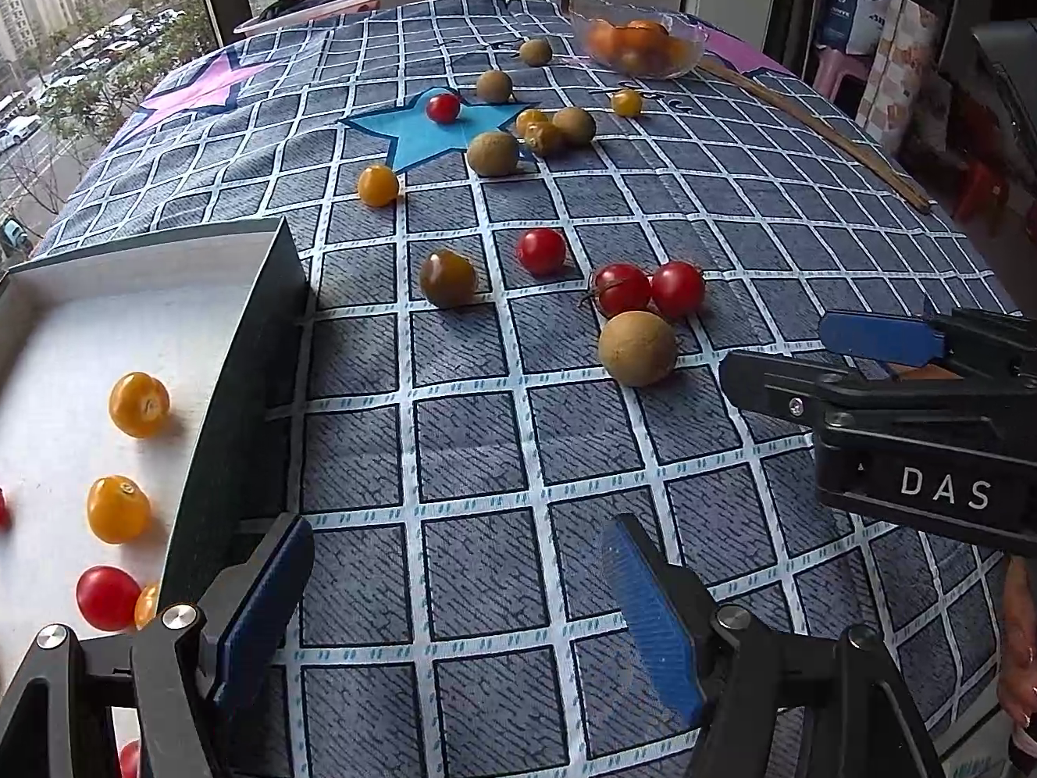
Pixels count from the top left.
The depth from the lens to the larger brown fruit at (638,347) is 0.150 m.
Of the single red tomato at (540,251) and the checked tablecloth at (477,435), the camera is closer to the checked tablecloth.
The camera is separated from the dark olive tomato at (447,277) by 0.177 m.
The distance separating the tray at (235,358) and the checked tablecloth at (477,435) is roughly 0.082 m.
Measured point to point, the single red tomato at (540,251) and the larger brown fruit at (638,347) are 0.061 m apart.
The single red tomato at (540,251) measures 0.021 m across.
